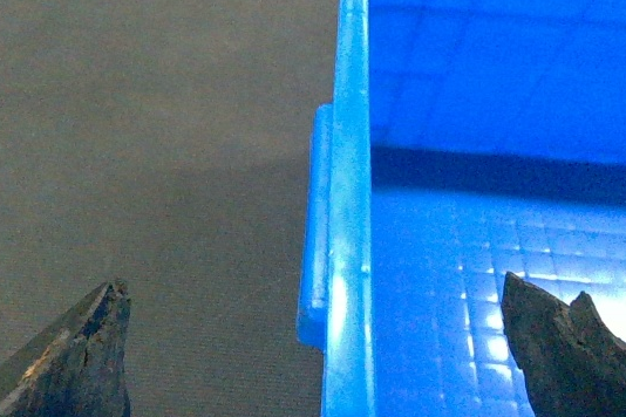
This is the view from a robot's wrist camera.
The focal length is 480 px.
1. Would moving the gripper 21 cm in its pointing direction leave it still before the small blue bin? (Y/N)
Y.
2. Where does the small blue bin sit laterally compared with the fingertips?
Around 14.9 cm to the right.
